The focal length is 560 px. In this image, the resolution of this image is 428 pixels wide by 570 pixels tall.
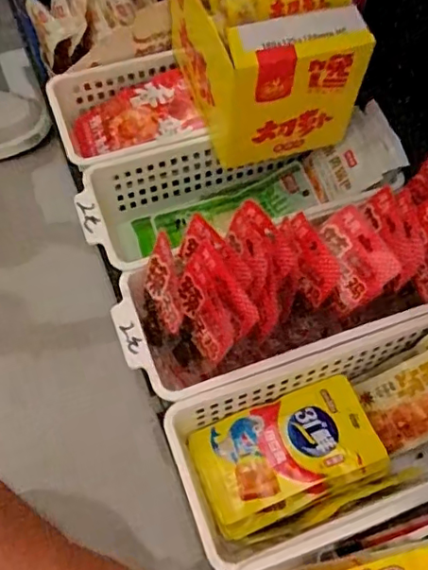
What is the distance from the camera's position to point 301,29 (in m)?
0.441

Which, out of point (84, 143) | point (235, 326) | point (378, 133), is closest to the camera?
point (235, 326)

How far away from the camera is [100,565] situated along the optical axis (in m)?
0.311

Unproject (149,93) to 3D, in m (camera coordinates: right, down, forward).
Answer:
(-0.070, -0.209, 0.605)

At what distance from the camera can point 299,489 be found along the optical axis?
0.438 meters

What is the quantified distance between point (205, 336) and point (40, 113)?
1.675 feet

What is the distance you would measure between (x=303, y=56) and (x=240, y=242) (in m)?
0.158

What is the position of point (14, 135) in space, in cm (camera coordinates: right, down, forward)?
(-28.2, -21.1, 78.5)

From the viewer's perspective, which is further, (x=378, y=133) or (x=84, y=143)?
(x=84, y=143)

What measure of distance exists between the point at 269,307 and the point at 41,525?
22.1 centimetres

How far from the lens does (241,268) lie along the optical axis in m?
0.431

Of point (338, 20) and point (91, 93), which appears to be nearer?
point (338, 20)

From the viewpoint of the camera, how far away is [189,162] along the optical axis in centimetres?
57.6

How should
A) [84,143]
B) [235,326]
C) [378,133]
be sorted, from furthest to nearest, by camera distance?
[84,143]
[378,133]
[235,326]

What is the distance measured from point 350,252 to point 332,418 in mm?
141

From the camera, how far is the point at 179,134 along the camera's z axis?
0.552 metres

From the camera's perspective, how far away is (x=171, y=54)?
24.10 inches

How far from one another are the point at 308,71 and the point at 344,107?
0.237 ft

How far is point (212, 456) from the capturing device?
18.27 inches

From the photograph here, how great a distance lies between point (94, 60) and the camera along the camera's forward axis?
0.601 meters

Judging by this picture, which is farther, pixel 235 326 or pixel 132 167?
pixel 132 167

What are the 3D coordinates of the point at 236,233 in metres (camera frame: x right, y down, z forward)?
(0.019, -0.045, 0.476)

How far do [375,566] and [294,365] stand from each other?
15.4cm
